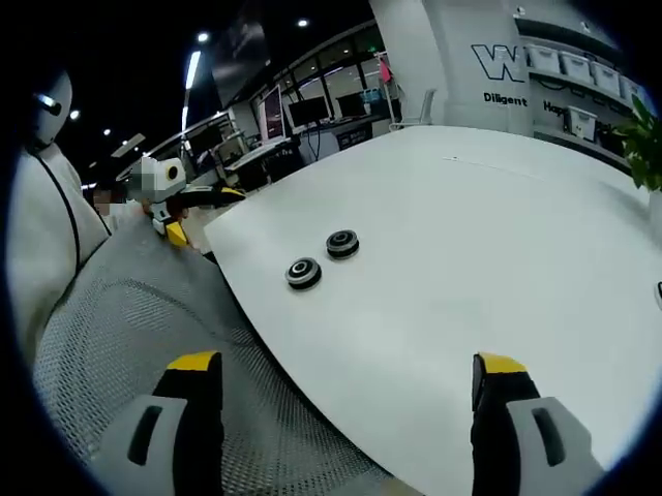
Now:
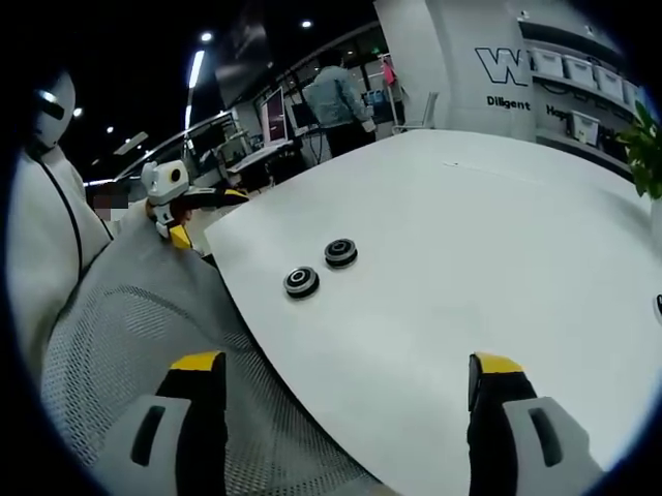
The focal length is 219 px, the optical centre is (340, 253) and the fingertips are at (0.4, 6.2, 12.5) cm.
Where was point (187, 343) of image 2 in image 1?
[187, 336]
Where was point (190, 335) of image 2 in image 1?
[190, 328]
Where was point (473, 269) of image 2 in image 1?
[473, 261]
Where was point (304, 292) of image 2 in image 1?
[306, 283]
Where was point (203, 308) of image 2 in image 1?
[203, 303]
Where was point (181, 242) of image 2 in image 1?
[177, 239]
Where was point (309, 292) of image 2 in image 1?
[311, 284]
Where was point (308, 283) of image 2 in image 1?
[310, 274]
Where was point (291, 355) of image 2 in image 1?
[294, 347]
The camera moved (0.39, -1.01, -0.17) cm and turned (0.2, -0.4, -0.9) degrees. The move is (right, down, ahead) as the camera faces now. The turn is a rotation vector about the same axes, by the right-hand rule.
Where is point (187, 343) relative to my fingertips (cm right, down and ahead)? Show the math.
Match in image 1: (187, 336)
Lens distortion: too large to triangulate
Depth ≈ 16.8 cm
Right of the camera ≈ -15.4 cm
Down from the camera ≈ 9.1 cm
Offset = (right, down, depth) − fingertips = (-15.4, 9.1, 16.8) − (0.4, 6.2, 12.5) = (-15.8, 2.9, 4.3) cm
If I closed now, would that point be between the fingertips? no
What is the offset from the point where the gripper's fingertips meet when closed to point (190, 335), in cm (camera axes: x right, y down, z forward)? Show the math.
Match in image 1: (190, 328)
Lens distortion: too large to triangulate
Depth ≈ 18.3 cm
Right of the camera ≈ -16.0 cm
Down from the camera ≈ 8.7 cm
Offset = (right, down, depth) − fingertips = (-16.0, 8.7, 18.3) − (0.4, 6.2, 12.5) = (-16.4, 2.5, 5.8) cm
If I closed now, would that point be between the fingertips? no
